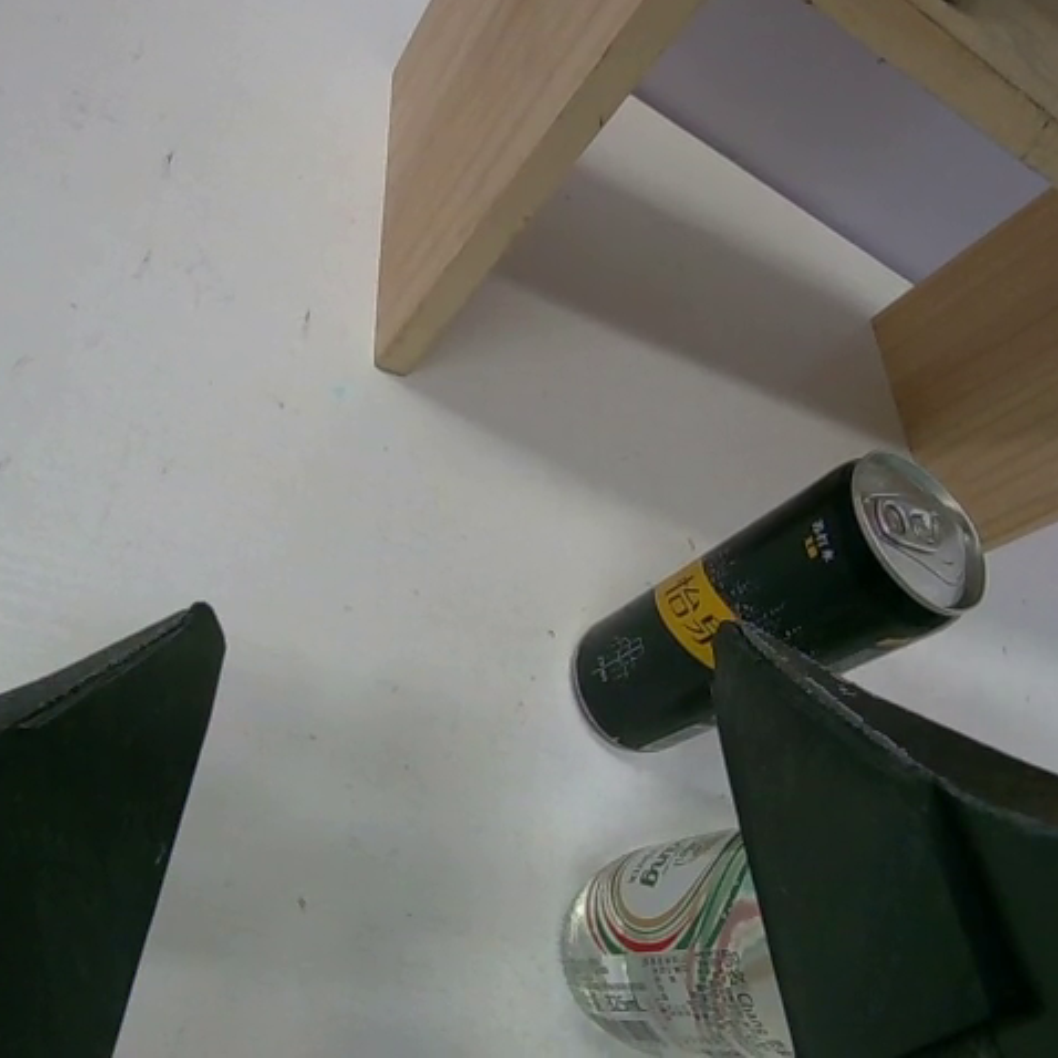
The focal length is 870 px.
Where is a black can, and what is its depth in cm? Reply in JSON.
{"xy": [866, 561], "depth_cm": 23.7}
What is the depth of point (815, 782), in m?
0.10
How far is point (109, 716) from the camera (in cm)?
10.7
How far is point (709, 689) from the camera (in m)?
0.29
